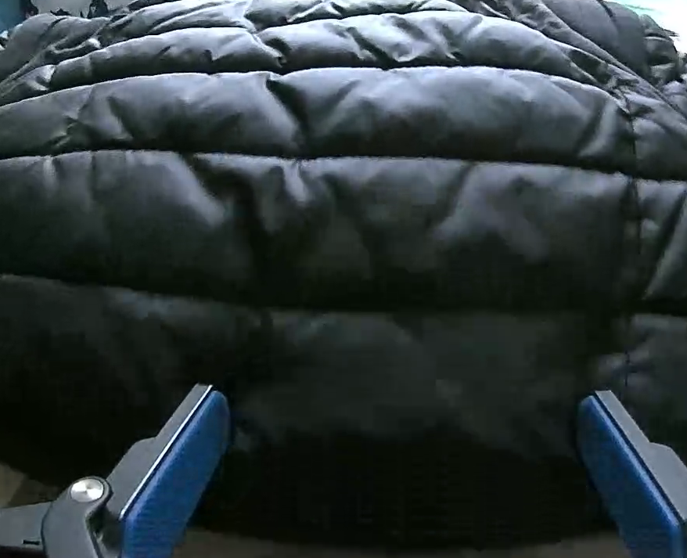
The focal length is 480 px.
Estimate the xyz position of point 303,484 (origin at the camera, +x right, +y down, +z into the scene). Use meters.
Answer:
(-0.011, 0.053, 0.116)

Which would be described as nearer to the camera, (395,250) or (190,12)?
(395,250)

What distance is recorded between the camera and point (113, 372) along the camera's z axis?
0.383 feet

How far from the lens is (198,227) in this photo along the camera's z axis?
0.119m

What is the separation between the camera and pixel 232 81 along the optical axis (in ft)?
0.477

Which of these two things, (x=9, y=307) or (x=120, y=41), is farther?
(x=120, y=41)

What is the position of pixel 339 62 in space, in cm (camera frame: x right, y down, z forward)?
(-0.3, -7.1, 14.8)

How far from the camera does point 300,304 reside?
0.114m

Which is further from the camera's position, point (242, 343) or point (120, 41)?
point (120, 41)

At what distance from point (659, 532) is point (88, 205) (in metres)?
0.154

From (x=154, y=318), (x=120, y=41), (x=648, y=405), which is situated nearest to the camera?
(x=648, y=405)

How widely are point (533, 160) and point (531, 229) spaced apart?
0.023 meters

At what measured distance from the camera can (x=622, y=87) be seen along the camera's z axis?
0.134 meters

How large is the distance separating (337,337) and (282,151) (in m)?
0.053

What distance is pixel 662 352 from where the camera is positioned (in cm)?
9.7

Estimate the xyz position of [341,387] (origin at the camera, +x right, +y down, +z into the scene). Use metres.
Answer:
(-0.001, 0.025, 0.109)

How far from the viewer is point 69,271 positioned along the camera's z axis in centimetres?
12.2

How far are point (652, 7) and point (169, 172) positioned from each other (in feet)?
5.077

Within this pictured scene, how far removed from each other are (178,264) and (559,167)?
0.337 ft

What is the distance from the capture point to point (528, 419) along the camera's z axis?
102 mm

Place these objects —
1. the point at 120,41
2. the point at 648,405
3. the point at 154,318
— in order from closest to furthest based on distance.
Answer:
the point at 648,405
the point at 154,318
the point at 120,41

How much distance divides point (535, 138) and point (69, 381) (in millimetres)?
147

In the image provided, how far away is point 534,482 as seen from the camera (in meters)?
0.108
